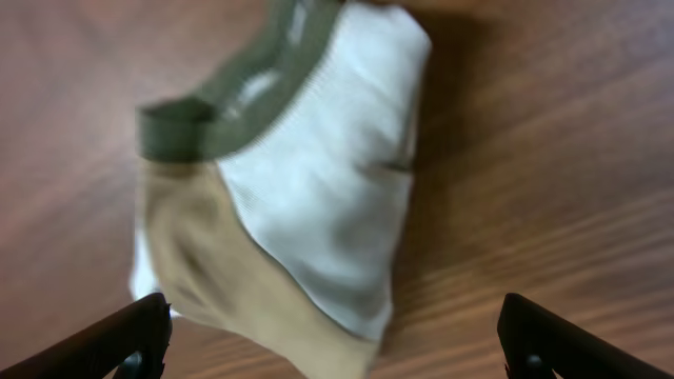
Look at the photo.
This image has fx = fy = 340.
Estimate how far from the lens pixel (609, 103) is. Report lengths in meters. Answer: Roughly 0.131 meters
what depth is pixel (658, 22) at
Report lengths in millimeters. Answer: Roughly 122 millimeters
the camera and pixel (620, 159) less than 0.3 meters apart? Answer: Yes
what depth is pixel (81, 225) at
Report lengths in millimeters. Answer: Roughly 213 millimeters
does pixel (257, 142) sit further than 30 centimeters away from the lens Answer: No
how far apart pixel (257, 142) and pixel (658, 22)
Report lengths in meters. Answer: Roughly 0.150 meters
